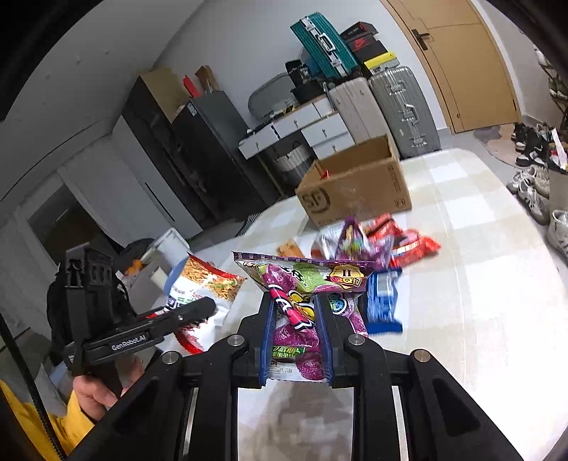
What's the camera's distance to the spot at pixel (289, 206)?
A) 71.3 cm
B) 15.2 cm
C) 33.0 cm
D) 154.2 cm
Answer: A
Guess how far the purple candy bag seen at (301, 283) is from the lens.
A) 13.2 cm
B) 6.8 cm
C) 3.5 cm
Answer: A
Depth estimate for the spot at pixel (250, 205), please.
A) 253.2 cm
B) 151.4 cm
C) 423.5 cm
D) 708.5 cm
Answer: A
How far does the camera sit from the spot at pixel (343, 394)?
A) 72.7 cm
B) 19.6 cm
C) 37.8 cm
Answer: B
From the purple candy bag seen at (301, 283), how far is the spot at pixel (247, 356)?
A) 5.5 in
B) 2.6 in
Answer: B
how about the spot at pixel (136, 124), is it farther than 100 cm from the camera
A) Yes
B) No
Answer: A
